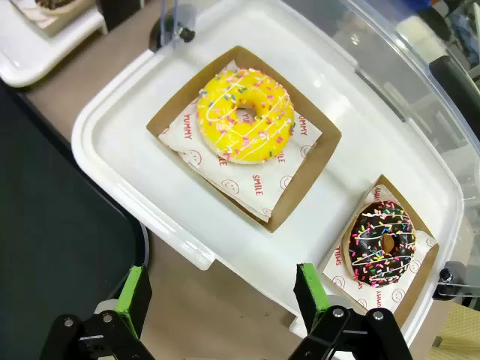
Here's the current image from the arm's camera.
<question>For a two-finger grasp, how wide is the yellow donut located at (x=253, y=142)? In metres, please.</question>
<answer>0.089 m.</answer>
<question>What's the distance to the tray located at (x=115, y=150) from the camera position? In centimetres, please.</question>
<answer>23.3 cm.</answer>
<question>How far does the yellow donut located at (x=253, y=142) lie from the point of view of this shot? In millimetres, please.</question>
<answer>234 mm.</answer>
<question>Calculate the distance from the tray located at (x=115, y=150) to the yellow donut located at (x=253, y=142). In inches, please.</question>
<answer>5.0 in.</answer>
